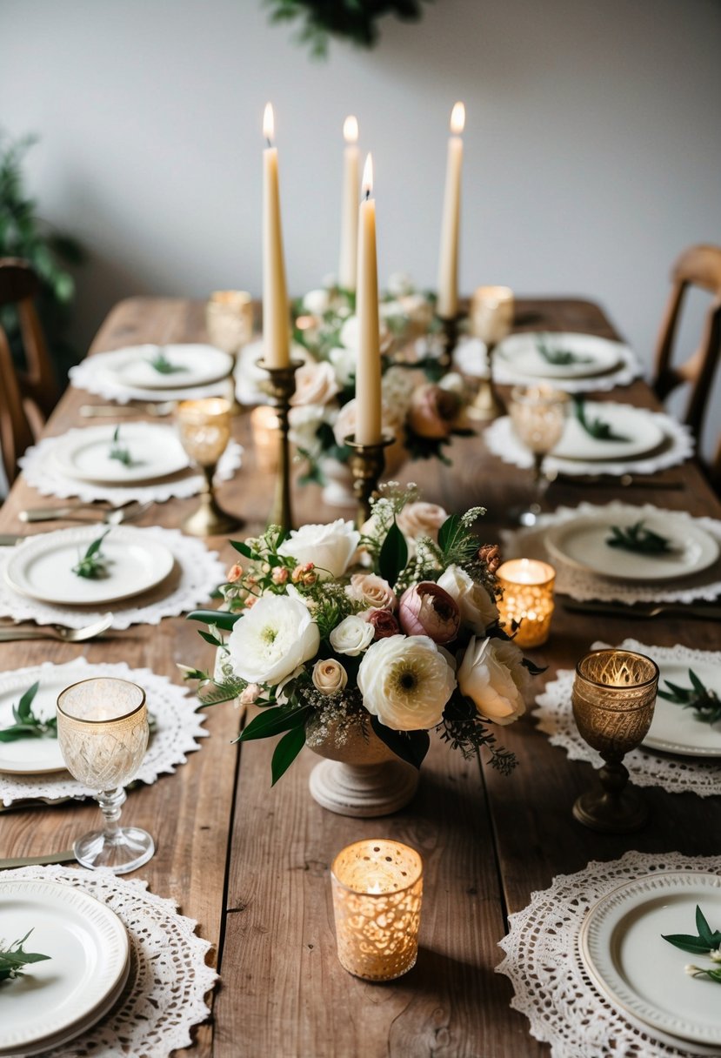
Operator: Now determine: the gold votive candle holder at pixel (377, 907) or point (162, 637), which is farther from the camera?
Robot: point (162, 637)
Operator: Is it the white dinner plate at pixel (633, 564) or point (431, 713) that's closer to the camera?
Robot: point (431, 713)
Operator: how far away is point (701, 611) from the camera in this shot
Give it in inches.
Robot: 80.2
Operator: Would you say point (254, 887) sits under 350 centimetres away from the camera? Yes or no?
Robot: Yes
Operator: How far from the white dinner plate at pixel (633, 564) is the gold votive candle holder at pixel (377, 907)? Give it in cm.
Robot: 82.0
